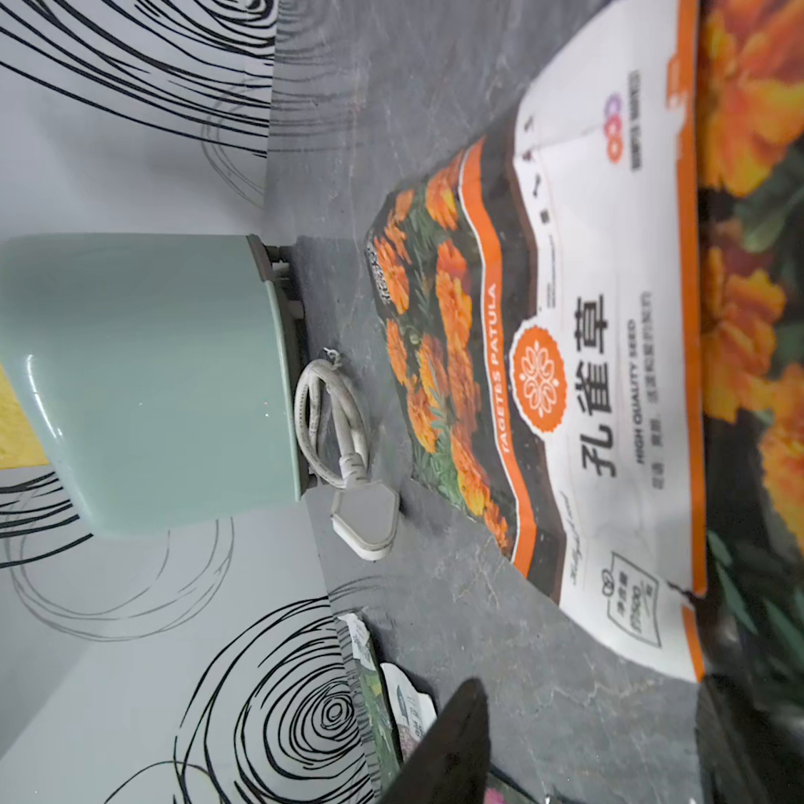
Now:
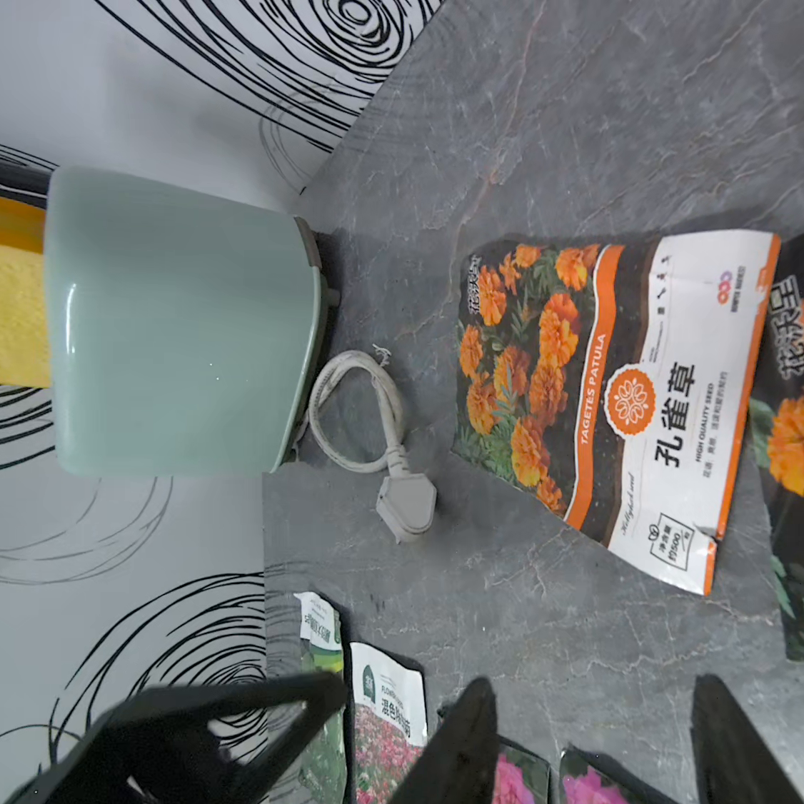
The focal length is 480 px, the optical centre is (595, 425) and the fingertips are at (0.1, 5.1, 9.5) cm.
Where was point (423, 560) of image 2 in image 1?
[408, 573]
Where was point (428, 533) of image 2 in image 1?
[395, 544]
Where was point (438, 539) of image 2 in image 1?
[411, 548]
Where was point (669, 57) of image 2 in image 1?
out of view
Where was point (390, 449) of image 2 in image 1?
[345, 458]
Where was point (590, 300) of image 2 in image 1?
[470, 238]
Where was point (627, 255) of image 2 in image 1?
[488, 146]
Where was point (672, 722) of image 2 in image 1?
[644, 776]
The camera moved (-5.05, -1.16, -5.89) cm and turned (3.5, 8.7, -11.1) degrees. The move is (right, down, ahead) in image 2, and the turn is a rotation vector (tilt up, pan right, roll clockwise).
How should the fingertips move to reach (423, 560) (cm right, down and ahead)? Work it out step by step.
Match in image 1: (408, 573)
Lens distortion: small
With the camera's turn undone = (408, 573) rotated by (-3.5, -8.7, 11.1) degrees = (282, 569)
Shift in x = 282 − 423 = -141 px
Pixels from centre = 282 − 595 = -313 px
Depth = (focal length × move right − pixels from centre × move ahead) ÷ shift = (480 × (-5.05) − (-313) × (-5.89)) ÷ (-141) = (-2424 − 1843.57) ÷ (-141) = -4267.57 ÷ (-141) = 30.3 cm
Right of the camera ≈ -10.8 cm
Down from the camera ≈ 7.9 cm
Offset = (right, down, depth) − fingertips = (-10.8, 7.9, 30.3) − (0.1, 5.1, 9.5) = (-10.9, 2.8, 20.8) cm
Would the fingertips close on that exact spot? no
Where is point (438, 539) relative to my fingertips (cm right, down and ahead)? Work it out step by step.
Match in image 1: (411, 548)
Lens distortion: small
With the camera's turn undone = (411, 548) rotated by (-3.5, -8.7, 11.1) degrees = (292, 542)
Shift in x = 292 − 438 = -146 px
Pixels from centre = 292 − 595 = -303 px
Depth = (focal length × move right − pixels from centre × move ahead) ÷ shift = (480 × (-5.05) − (-303) × (-5.89)) ÷ (-146) = (-2424 − 1784.67) ÷ (-146) = -4208.67 ÷ (-146) = 28.8 cm
Right of the camera ≈ -9.5 cm
Down from the camera ≈ 6.4 cm
Offset = (right, down, depth) − fingertips = (-9.5, 6.4, 28.8) − (0.1, 5.1, 9.5) = (-9.6, 1.3, 19.3) cm
Would the fingertips close on that exact spot? no
